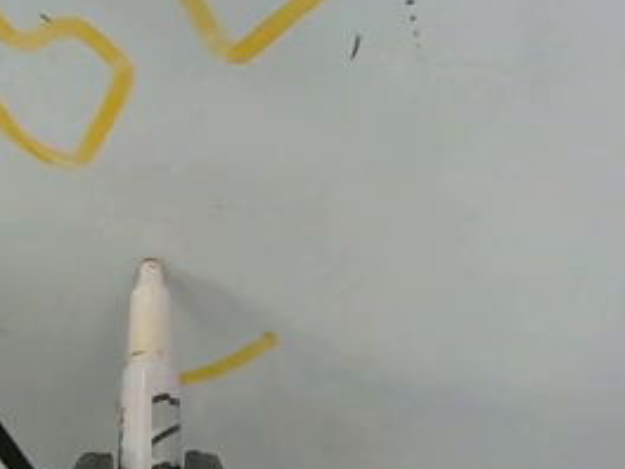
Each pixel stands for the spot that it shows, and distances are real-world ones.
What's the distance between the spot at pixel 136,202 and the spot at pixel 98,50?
From the spot at pixel 136,202 to the spot at pixel 98,50 it is 30 millimetres.
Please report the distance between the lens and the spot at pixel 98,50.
The estimated depth of the spot at pixel 98,50 from the camera is 161 millimetres.
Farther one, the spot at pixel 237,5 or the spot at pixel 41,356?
Given the spot at pixel 237,5 and the spot at pixel 41,356, the farther one from the lens is the spot at pixel 41,356.
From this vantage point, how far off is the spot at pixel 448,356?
From the viewpoint of this photo, the spot at pixel 448,356 is 202 millimetres away.
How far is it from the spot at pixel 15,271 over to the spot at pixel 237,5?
The estimated distance from the spot at pixel 237,5 to the spot at pixel 15,271 is 68 millimetres.
